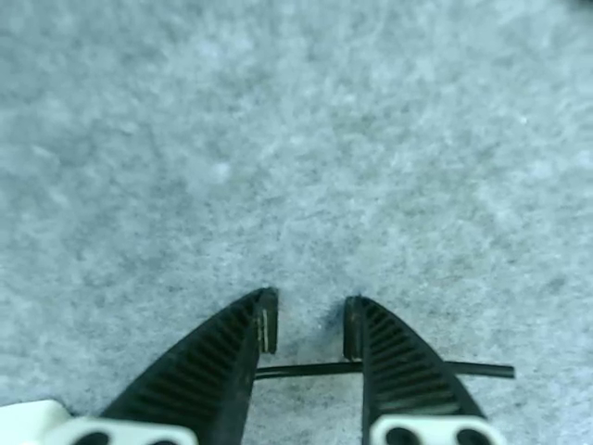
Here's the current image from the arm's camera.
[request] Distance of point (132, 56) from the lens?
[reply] Approximately 8.7 centimetres.
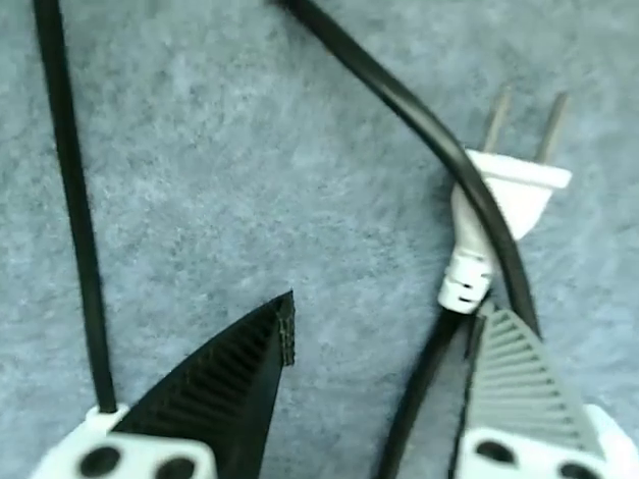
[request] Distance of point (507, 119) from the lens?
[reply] Approximately 10.2 centimetres.
